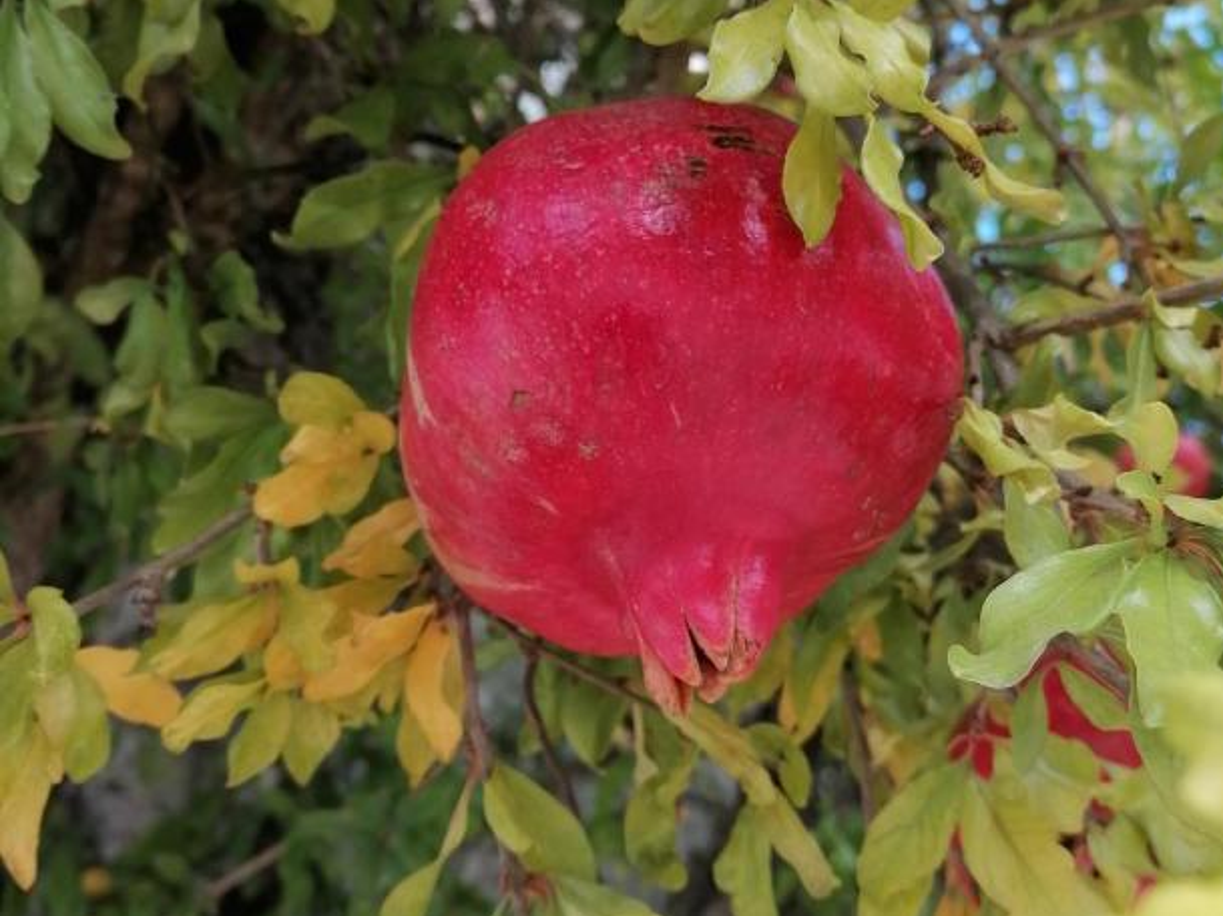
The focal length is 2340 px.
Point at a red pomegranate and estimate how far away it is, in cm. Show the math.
Pixel: (665, 388)
Endpoints: (635, 105), (707, 696)
Apparent span = √((707 − 635)² + (696 − 105)²) = 595 px
Real span ≈ 9.8 cm
Depth = focal length × real span / apparent span = 2340 × 9.8 / 595 = 38.5 cm
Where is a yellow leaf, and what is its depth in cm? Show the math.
Pixel: (436, 690)
Endpoints: (430, 621), (444, 764)
Apparent span = √((444 − 430)² + (764 − 621)²) = 144 px
Real span ≈ 2.8 cm
Depth = focal length × real span / apparent span = 2340 × 2.8 / 144 = 45.5 cm
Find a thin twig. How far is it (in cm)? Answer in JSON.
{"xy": [1137, 9], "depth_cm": 55.2}
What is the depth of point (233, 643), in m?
0.443
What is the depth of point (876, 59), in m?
0.353
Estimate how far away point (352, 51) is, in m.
0.561
